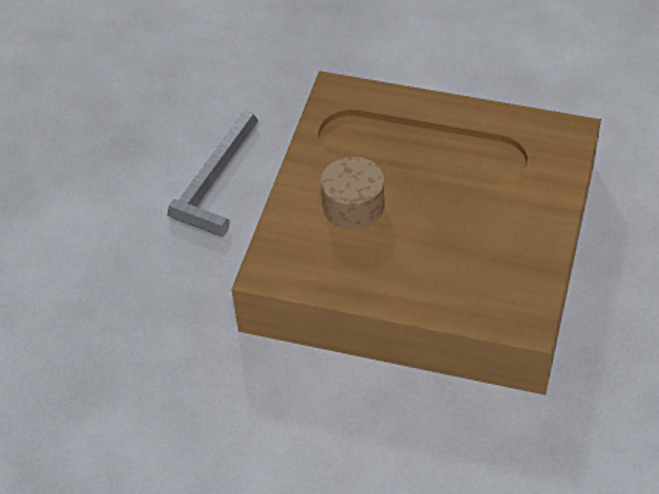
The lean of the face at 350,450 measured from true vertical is 90°.
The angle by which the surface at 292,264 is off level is 0°.
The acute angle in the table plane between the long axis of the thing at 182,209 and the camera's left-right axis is 63°.
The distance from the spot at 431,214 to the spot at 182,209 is 9cm.
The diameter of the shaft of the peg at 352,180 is 2cm.
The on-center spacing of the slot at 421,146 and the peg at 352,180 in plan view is 4cm.
